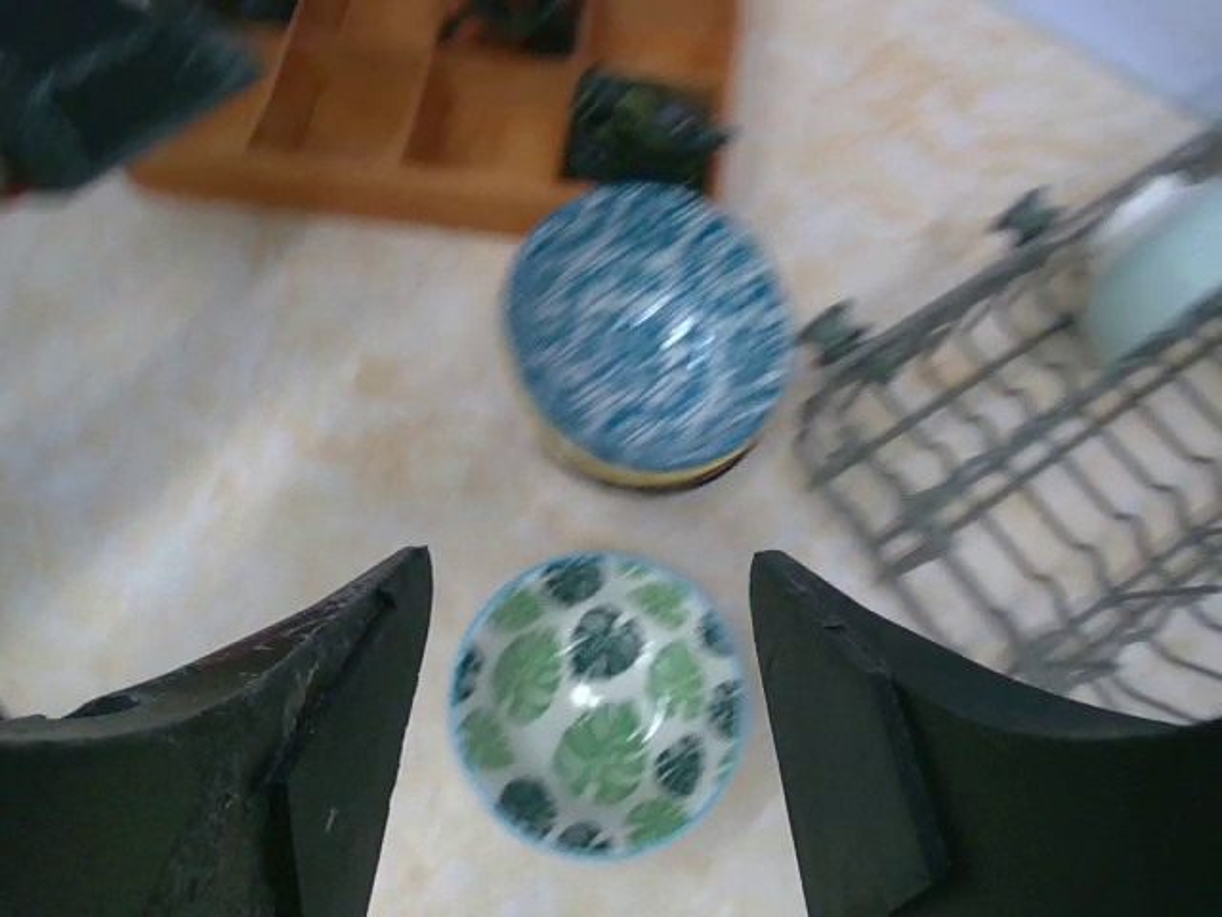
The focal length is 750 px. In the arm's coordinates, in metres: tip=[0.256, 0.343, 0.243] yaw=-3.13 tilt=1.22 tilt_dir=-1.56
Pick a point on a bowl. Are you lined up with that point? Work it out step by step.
Bowl: at (600, 707)
Spot straight below the gripper: (592, 664)
Error right in the image ~ 0.004 m
Error up in the image ~ -0.019 m
Image right, in the arm's axes = (cos(yaw), sin(yaw)) = (cos(-3.13), sin(-3.13)) = (-1.000, -0.012)
Image up, in the arm's axes = (-sin(yaw), cos(yaw)) = (0.012, -1.000)
Move = error right * image right + error up * image up = 0.004 * (-1.000, -0.012) + (-0.019) * (0.012, -1.000) = (-0.004, 0.019) m
Target = tip + move = (0.256, 0.343) + (-0.004, 0.019) = (0.252, 0.362) m
Distance to move = sqrt((-0.004)**2 + 0.019**2) = 0.019 m
Lined up (within 0.02 m)? 0.019 < 0.02, so yes
